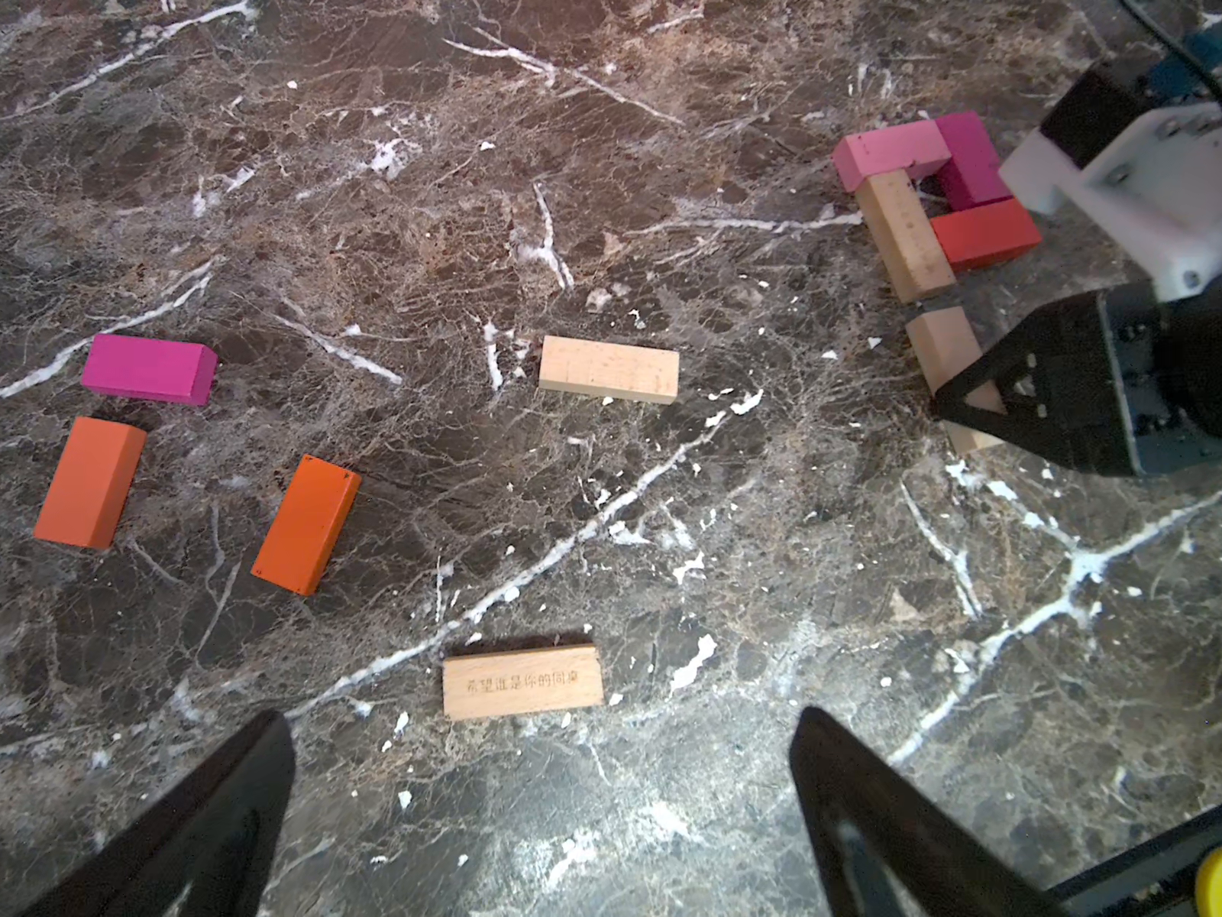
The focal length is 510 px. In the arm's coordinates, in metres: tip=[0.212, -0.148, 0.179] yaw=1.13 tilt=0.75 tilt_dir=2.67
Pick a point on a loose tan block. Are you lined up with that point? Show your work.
Loose tan block: pixel (522, 684)
Spot straight below the gripper: (525, 656)
Gap right in the picture ≈ -0.002 m
Gap up in the picture ≈ -0.012 m
Picture right, in the arm's axes = (cos(yaw), sin(yaw)) = (cos(1.13), sin(1.13)) = (0.427, 0.904)
Picture up, in the arm's axes = (-sin(yaw), cos(yaw)) = (-0.904, 0.427)
Move = gap right * picture right + gap up * picture up = -0.002 * (0.427, 0.904) + (-0.012) * (-0.904, 0.427) = (0.010, -0.007) m
Target = tip + move = (0.212, -0.148) + (0.010, -0.007) = (0.222, -0.155) m
Distance to move = sqrt(0.010^2 + (-0.007)^2) = 0.012 m
Lined up (within 0.02 m)? 0.012 < 0.02, so yes
